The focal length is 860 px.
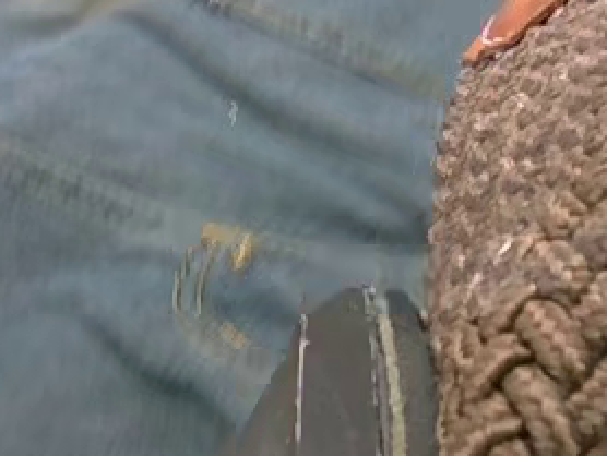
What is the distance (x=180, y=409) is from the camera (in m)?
0.21

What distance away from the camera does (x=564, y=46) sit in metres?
0.08

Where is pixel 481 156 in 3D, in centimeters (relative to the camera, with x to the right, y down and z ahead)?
(1.7, -0.7, 8.4)

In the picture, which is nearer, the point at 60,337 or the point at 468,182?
the point at 468,182

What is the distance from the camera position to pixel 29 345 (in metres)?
0.24

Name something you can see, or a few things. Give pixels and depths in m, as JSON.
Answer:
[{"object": "braided belt", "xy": [551, 193], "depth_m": 0.069}]

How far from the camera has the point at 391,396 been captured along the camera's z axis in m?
0.07

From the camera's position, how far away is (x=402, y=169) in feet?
0.85

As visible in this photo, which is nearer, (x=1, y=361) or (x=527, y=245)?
(x=527, y=245)

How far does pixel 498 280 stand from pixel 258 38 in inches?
10.09

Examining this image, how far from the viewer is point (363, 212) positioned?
24.6cm

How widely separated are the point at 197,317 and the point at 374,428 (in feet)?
0.56

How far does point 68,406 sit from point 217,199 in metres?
0.07

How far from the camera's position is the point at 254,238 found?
0.24 metres

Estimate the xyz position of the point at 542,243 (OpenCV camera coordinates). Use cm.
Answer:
(1.9, 0.1, 6.6)

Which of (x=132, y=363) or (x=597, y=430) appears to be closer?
(x=597, y=430)

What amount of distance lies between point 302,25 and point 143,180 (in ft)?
0.28

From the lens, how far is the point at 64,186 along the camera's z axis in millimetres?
277
